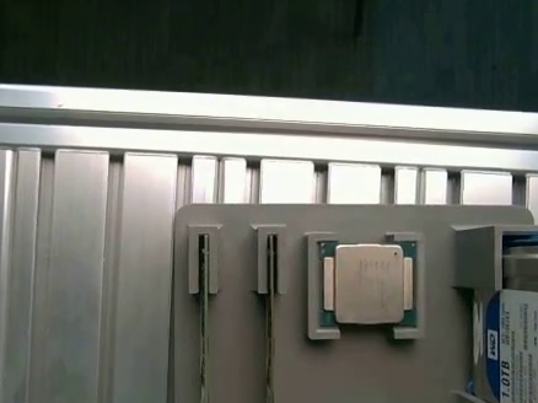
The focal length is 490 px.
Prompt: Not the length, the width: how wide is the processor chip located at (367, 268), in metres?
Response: Somewhere near 0.038 metres.

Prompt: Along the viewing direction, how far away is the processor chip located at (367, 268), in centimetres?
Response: I'd estimate 26.2 centimetres.

